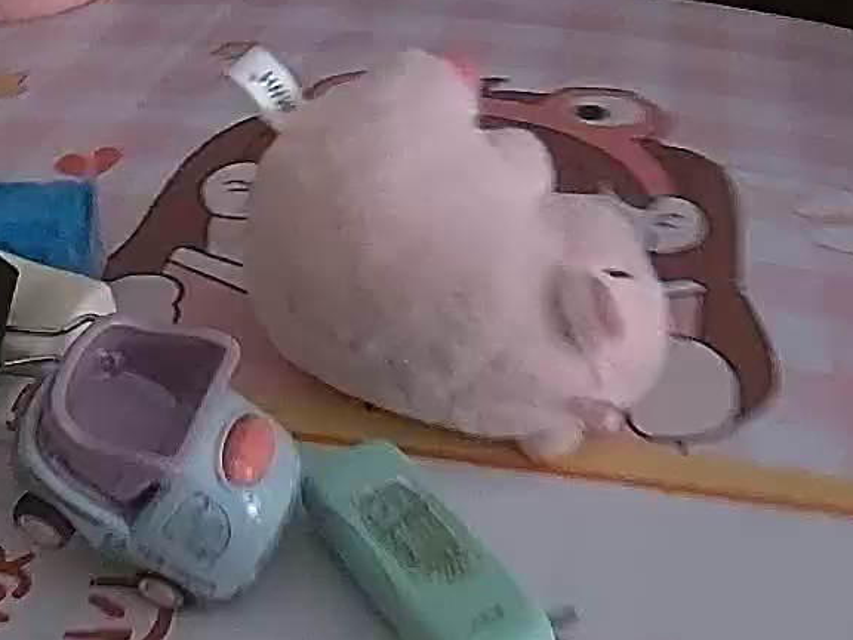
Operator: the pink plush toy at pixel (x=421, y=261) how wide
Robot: Around 7.6 centimetres
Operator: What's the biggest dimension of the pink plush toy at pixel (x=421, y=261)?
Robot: Around 10.8 centimetres
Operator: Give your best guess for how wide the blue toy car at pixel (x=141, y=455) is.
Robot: Around 5.7 centimetres
